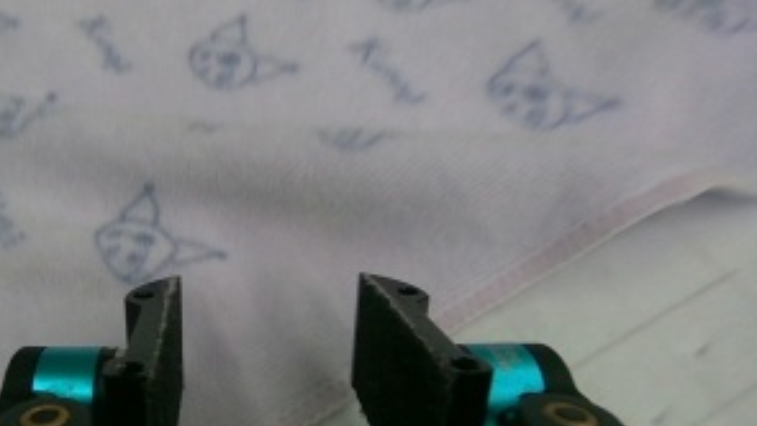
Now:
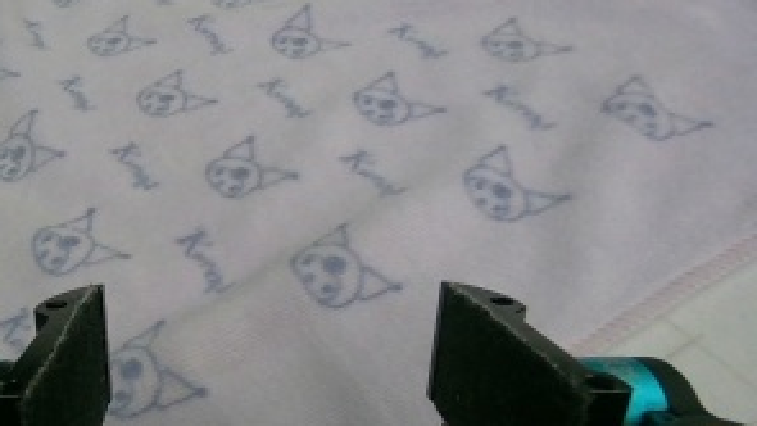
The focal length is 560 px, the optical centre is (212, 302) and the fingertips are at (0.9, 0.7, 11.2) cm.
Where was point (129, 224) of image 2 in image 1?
[97, 115]
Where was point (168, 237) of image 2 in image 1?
[143, 132]
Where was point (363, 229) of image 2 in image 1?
[371, 135]
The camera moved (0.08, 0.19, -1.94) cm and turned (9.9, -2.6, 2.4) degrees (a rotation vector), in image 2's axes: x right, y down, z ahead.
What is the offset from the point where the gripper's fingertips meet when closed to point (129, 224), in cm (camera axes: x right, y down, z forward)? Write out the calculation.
Same point in image 1: (97, 115)
Lens distortion: small
Without the rotation = (97, 115) rotated by (-9.9, 2.6, -2.4) degrees = (122, 223)
Disparity in x = 122 - 129 = -7 px, too small to triangulate
Estimated depth: about 17.2 cm
Right of the camera = (x - centre x) * depth / focal length = (129 - 212) * 17.2 / 560 = -2.5 cm
Down from the camera = (y - centre y) * depth / focal length = (224 - 302) * 17.2 / 560 = -2.4 cm
From the fingertips = (right, down, depth) - fingertips = (-2.5, -2.4, 17.2) - (0.9, 0.7, 11.2) = (-3.4, -3.1, 6.0) cm
If I closed now, would that point be between the fingertips? no
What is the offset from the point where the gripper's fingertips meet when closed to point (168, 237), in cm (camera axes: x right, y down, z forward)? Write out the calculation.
Same point in image 1: (143, 132)
Lens distortion: small
Without the rotation = (143, 132) rotated by (-9.9, 2.6, -2.4) degrees = (166, 236)
Disparity in x = 166 - 168 = -2 px, too small to triangulate
Estimated depth: about 16.7 cm
Right of the camera = (x - centre x) * depth / focal length = (168 - 212) * 16.7 / 560 = -1.3 cm
Down from the camera = (y - centre y) * depth / focal length = (237 - 302) * 16.7 / 560 = -1.9 cm
From the fingertips = (right, down, depth) - fingertips = (-1.3, -1.9, 16.7) - (0.9, 0.7, 11.2) = (-2.2, -2.6, 5.5) cm
If I closed now, would that point be between the fingertips? no
